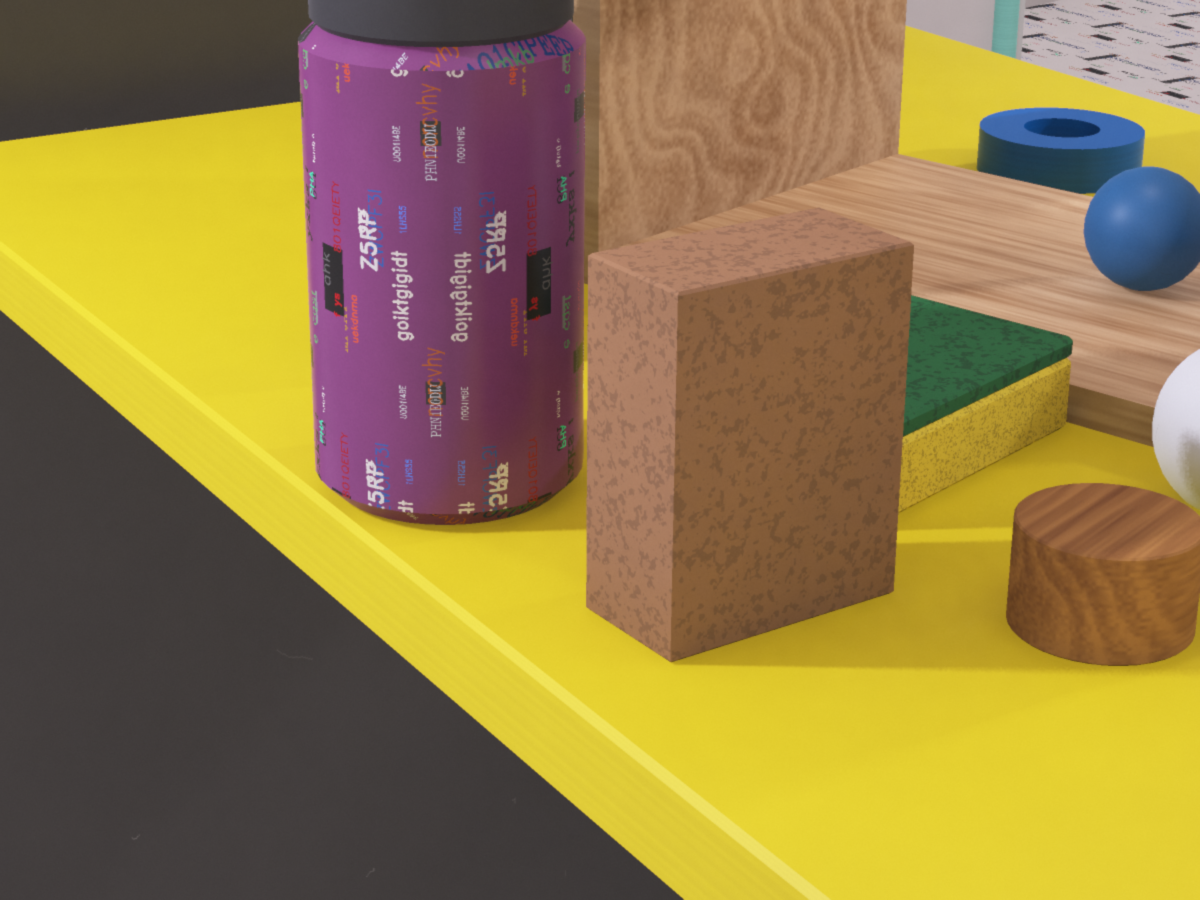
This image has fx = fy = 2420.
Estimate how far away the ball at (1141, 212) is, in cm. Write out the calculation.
Physical size ≈ 4.2 cm
Endpoints: (1141, 167), (1141, 290)
Size in the image = 290 - 167 = 123 px
Distance from the camera = focal length · physical size / size in the image = 2420 · 4.2 / 123 = 82.6 cm
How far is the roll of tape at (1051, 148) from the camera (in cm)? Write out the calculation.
Physical size ≈ 6.8 cm
Endpoints: (978, 141), (1142, 157)
Size in the image = √((1142 - 978)² + (157 - 141)²) = 165 px
Distance from the camera = focal length · physical size / size in the image = 2420 · 6.8 / 165 = 99.7 cm
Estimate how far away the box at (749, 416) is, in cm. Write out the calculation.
Physical size ≈ 10.6 cm
Endpoints: (747, 637), (751, 221)
Size in the image = √((751 - 747)² + (637 - 221)²) = 416 px
Distance from the camera = focal length · physical size / size in the image = 2420 · 10.6 / 416 = 61.7 cm
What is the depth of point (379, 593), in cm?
67.4
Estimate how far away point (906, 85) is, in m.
1.170
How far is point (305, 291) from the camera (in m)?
0.874
